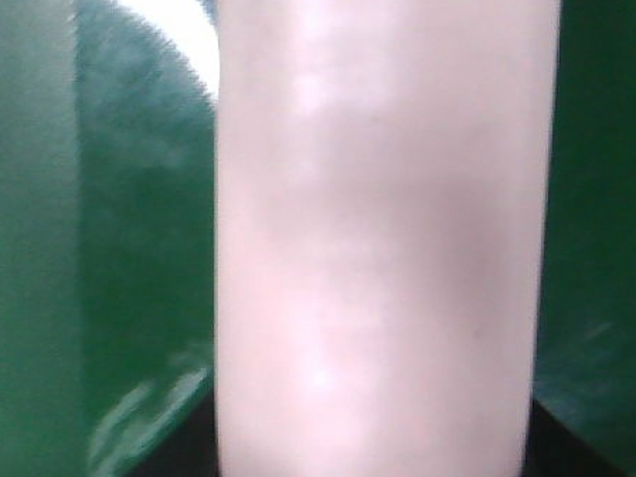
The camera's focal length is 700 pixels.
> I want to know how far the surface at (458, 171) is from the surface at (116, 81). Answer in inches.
6.9 inches
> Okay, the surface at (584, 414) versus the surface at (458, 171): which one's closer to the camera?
the surface at (458, 171)
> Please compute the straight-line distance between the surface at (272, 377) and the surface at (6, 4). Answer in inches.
7.6 inches
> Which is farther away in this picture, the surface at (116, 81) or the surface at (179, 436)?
the surface at (116, 81)
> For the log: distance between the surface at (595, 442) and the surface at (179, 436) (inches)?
7.4 inches
